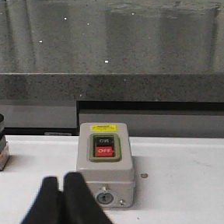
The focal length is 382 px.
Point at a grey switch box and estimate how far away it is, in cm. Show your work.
Location: (106, 163)
Opposite edges: (76, 165), (133, 165)
Apparent size = 133 - 76 = 57 px
Real size ≈ 5.6 cm
Depth = focal length * real size / apparent size = 382 * 5.6 / 57 = 37.5 cm
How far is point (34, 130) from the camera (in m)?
0.55
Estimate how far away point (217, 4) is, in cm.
89.1
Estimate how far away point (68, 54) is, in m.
0.57
